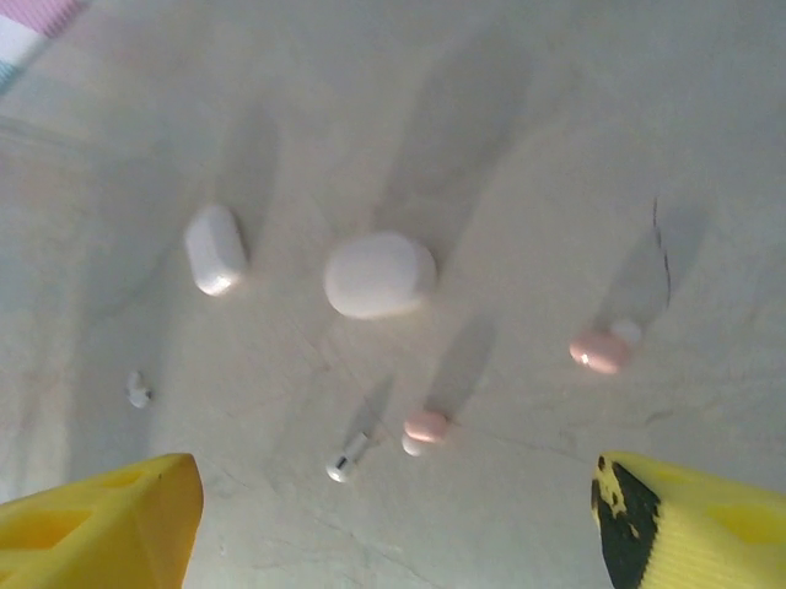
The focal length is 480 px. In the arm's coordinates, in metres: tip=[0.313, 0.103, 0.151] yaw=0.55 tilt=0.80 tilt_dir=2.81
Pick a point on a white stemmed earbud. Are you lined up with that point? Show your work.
White stemmed earbud: pixel (348, 457)
Spot straight below the gripper: (572, 410)
Gap right in the picture ≈ -0.119 m
Gap up in the picture ≈ -0.030 m
Picture right, in the arm's axes = (cos(yaw), sin(yaw)) = (cos(0.55), sin(0.55)) = (0.853, 0.523)
Picture up, in the arm's axes = (-sin(yaw), cos(yaw)) = (-0.523, 0.853)
Move = gap right × picture right + gap up × picture up = -0.119 × (0.853, 0.523) + (-0.030) × (-0.523, 0.853) = (-0.086, -0.088) m
New position = tip + move = (0.313, 0.103) + (-0.086, -0.088) = (0.227, 0.015) m
Distance to move = √((-0.086)² + (-0.088)²) = 0.123 m
Lined up (within 0.02 m)? 0.123 ≥ 0.02, so no
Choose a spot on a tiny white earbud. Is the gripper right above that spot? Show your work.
Tiny white earbud: pixel (139, 390)
Spot straight below the gripper: (572, 410)
Gap right in the picture ≈ -0.338 m
Gap up in the picture ≈ 0.000 m
Picture right, in the arm's axes = (cos(yaw), sin(yaw)) = (cos(0.55), sin(0.55)) = (0.853, 0.523)
Picture up, in the arm's axes = (-sin(yaw), cos(yaw)) = (-0.523, 0.853)
Move = gap right × picture right + gap up × picture up = -0.338 × (0.853, 0.523) + 0.000 × (-0.523, 0.853) = (-0.288, -0.177) m
New position = tip + move = (0.313, 0.103) + (-0.288, -0.177) = (0.025, -0.074) m
Distance to move = √((-0.288)² + (-0.177)²) = 0.338 m
Lined up (within 0.02 m)? 0.338 ≥ 0.02, so no
